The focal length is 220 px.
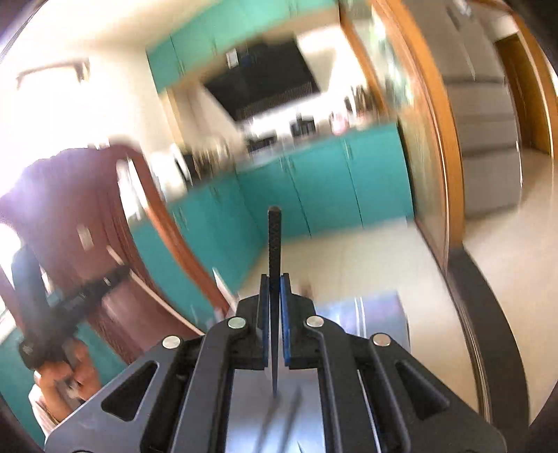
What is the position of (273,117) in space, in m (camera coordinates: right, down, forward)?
(-0.025, -1.020, 1.820)

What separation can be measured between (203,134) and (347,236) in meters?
1.752

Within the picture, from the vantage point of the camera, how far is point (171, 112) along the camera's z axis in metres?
1.623

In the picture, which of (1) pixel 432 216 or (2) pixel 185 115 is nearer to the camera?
(1) pixel 432 216

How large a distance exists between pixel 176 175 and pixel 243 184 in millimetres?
640

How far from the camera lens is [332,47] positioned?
4.634ft

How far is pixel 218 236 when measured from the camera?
4.384 ft

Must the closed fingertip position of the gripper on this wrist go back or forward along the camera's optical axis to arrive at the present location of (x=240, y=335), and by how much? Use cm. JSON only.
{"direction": "back", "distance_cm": 5.4}

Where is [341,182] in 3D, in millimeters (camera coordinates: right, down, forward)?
(482, -324, 1498)

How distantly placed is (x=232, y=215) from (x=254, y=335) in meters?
1.491

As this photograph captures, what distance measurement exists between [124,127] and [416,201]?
2320 mm

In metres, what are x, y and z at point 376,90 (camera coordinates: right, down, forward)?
(0.857, -1.164, 1.415)

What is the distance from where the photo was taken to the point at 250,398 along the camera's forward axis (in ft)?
1.089

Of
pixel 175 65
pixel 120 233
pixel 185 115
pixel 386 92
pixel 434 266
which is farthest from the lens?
pixel 185 115

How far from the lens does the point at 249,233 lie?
1676 mm

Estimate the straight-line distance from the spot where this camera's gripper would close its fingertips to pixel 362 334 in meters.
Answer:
0.363

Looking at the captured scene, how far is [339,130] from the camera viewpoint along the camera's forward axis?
1397 mm

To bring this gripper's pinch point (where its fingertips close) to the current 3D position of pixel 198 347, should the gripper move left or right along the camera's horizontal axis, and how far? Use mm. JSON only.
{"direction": "left", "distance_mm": 31}

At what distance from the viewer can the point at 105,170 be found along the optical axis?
0.328 metres

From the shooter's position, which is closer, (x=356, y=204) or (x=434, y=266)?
(x=434, y=266)

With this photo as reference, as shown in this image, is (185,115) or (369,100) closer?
(369,100)

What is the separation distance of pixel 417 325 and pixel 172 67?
2605mm

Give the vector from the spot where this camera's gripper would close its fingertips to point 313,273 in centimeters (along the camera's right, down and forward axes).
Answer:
(24.9, 27.3, 128.9)

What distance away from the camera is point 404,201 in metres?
1.427

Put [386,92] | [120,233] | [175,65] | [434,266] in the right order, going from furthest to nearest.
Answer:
1. [175,65]
2. [386,92]
3. [434,266]
4. [120,233]

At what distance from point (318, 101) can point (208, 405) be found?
6.747ft

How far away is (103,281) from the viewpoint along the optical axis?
0.151m
